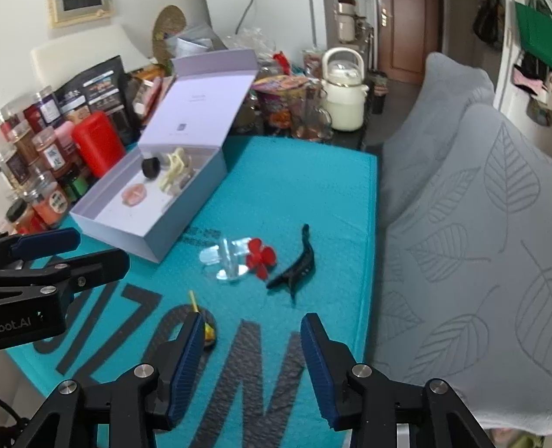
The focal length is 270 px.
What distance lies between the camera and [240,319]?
298mm

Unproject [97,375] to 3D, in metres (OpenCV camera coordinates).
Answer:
(-0.224, 0.189, 0.240)

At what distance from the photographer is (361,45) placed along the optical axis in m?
1.494

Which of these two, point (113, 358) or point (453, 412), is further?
point (113, 358)

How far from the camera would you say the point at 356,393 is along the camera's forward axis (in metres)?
0.069

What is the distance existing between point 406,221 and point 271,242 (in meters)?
0.280

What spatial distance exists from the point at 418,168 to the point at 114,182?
728 mm

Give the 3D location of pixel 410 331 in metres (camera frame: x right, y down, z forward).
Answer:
(0.201, 0.151, 0.333)

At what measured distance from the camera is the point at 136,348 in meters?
0.273

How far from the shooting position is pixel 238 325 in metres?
0.293

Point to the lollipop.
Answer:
(209,335)

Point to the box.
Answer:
(120,235)

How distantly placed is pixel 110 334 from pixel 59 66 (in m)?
0.749

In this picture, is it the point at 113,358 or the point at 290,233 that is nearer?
the point at 113,358

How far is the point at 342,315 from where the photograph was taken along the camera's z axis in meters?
0.289

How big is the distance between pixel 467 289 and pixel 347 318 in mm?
167

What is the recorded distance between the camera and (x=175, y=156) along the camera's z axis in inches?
18.34

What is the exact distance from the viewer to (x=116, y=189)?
0.492m

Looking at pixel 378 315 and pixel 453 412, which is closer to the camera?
pixel 453 412
